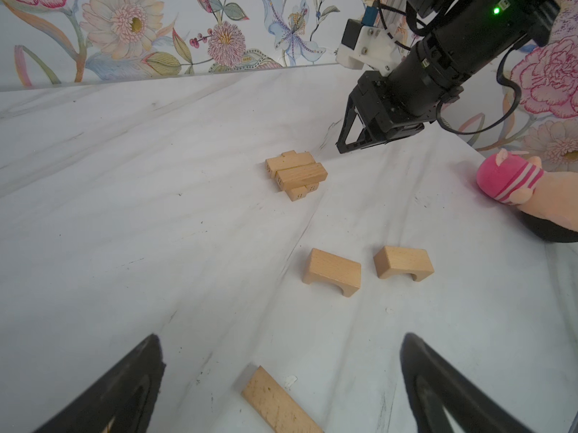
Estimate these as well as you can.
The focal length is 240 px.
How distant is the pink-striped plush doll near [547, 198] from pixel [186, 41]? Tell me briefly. It's about 69.4 centimetres.
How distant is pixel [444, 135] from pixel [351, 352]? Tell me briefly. It's about 52.2 centimetres.
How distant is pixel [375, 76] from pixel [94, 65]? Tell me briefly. It's about 50.0 centimetres.
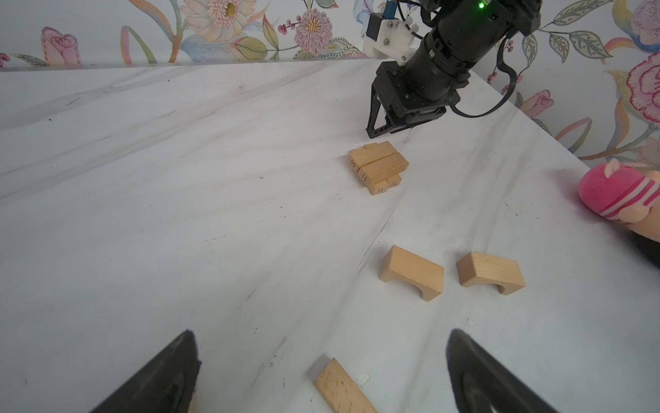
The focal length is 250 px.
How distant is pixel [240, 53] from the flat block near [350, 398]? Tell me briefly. It's about 58.1 centimetres.
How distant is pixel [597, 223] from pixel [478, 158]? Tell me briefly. It's about 19.9 centimetres.
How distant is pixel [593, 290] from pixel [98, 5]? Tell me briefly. It's about 81.9 centimetres.
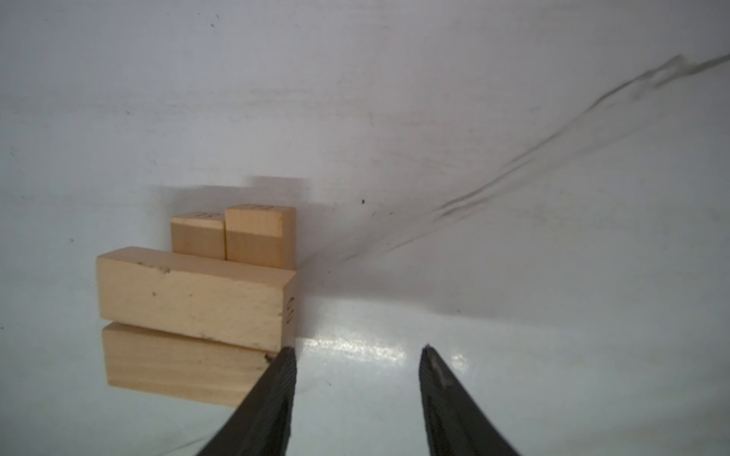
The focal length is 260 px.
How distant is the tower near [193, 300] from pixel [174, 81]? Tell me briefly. It's about 8.9 centimetres.
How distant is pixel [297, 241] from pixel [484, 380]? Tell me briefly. It's about 10.3 centimetres.
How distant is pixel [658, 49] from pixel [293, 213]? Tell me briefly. It's about 14.4 centimetres.
